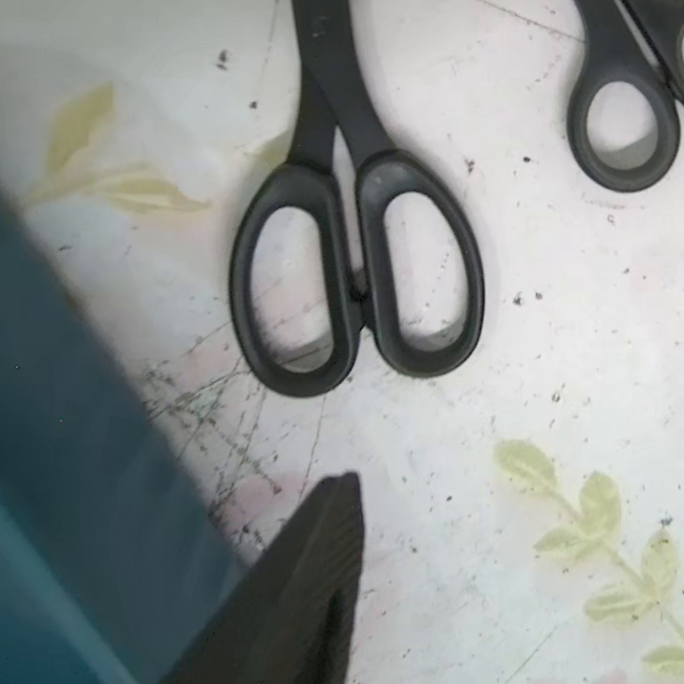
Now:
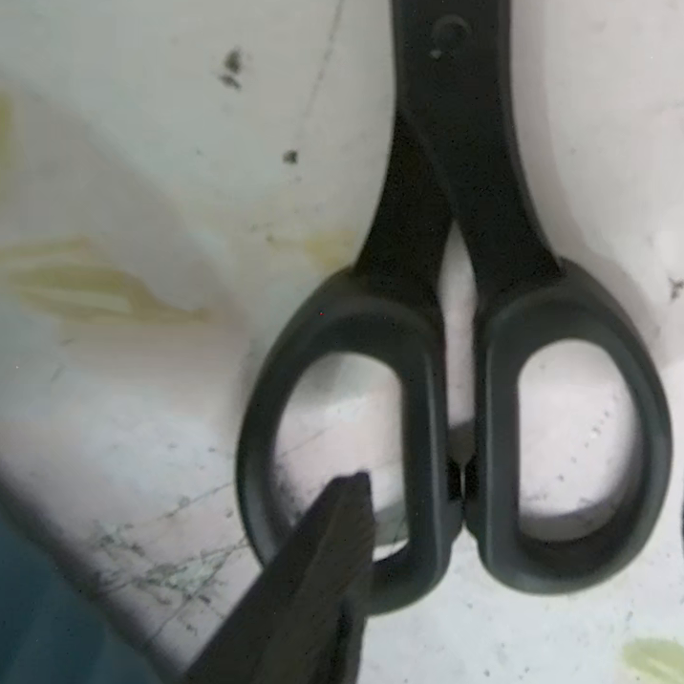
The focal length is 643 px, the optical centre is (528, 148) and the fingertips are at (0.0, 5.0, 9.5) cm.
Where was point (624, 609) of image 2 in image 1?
[488, 412]
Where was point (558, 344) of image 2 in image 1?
[404, 196]
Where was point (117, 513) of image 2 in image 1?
[158, 352]
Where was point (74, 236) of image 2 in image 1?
[142, 160]
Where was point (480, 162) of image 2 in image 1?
[348, 91]
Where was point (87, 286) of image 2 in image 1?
[147, 191]
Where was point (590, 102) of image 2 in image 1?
[403, 61]
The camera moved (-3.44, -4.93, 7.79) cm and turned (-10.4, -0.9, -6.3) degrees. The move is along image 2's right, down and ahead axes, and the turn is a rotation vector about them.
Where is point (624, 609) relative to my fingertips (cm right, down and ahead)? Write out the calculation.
Same point in image 1: (488, 412)
Lens distortion: small
With the camera's turn undone = (488, 412) rotated by (10.4, 0.9, 6.3) degrees = (479, 279)
Shift in y = 279 - 609 = -330 px
Pixels from centre = 279 - 148 = 131 px
Depth = (focal length × move down - pixels from centre × move ahead) / shift = (643 × (-4.93) - 131 × 7.79) / (-330) = (-3169.99 - 1020.49) / (-330) = -4190.48 / (-330) = 12.7 cm
Right of the camera ≈ 1.9 cm
Down from the camera ≈ 8.6 cm
From the fingertips = (right, down, depth) - fingertips = (1.9, 8.6, 12.7) - (0.0, 5.0, 9.5) = (1.9, 3.6, 3.2) cm
Would closing now pinch that exact spot? no
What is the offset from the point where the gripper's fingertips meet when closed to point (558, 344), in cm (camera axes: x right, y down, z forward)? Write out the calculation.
Same point in image 1: (404, 196)
Lens distortion: small
With the camera's turn undone = (404, 196) rotated by (10.4, 0.9, 6.3) degrees = (416, 66)
Shift in y = 66 - 344 = -278 px
Pixels from centre = 66 - 148 = -82 px
Depth = (focal length × move down - pixels from centre × move ahead) / shift = (643 × (-4.93) - (-82) × 7.79) / (-278) = (-3169.99 - (-638.78)) / (-278) = -2531.21 / (-278) = 9.1 cm
Right of the camera ≈ 0.4 cm
Down from the camera ≈ 2.6 cm
From the fingertips = (right, down, depth) - fingertips = (0.4, 2.6, 9.1) - (0.0, 5.0, 9.5) = (0.4, -2.4, -0.4) cm
Would closing now pinch that exact spot? no
